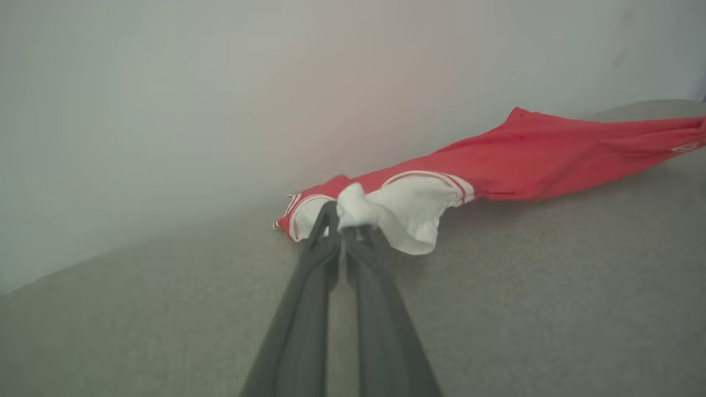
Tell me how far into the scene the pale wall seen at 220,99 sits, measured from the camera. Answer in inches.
16.0 in
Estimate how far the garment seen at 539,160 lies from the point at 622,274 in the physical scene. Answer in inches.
4.3 in
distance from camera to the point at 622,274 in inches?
7.7 in
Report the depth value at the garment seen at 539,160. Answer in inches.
9.7 in
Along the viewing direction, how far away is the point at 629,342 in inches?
6.2 in
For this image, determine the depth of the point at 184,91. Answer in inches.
15.3 in
